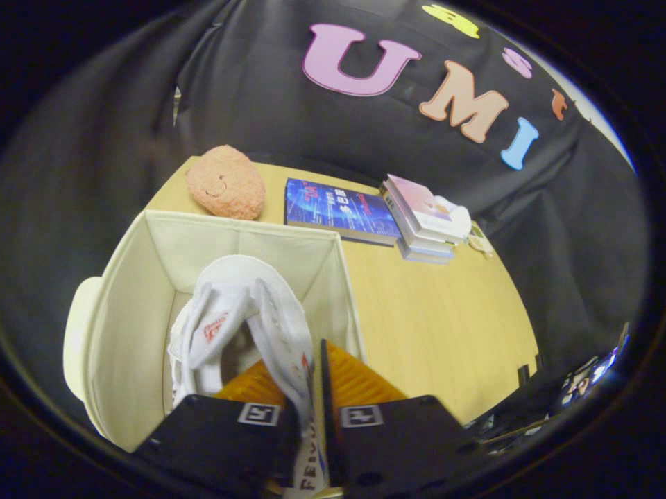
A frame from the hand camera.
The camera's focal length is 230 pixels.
What's the camera's distance to the spot at (412, 348)? No need to be exact. -> Maybe 0.35 metres.
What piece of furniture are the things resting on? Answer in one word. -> Table
What's the distance from my viewpoint to the blue book seen at (341, 208)? No need to be exact. -> It's roughly 0.49 metres from the lens.
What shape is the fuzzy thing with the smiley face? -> Roughly round, like an egg
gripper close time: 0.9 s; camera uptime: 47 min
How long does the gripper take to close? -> 0.9 s
How far is the spot at (390, 360) from where the picture was taken? No need to be exact. -> 0.32 metres, roughly.
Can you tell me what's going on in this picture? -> A gripper is holding a white cloth item with red markings over an open cream-coloured bin, with books and a smiling plush behind it and colourful letters on a black cloth backdrop.
Work out how far the wooden table seen at (427, 326) is from the camera's viewpoint. No need to be exact. -> It's 0.39 metres away.
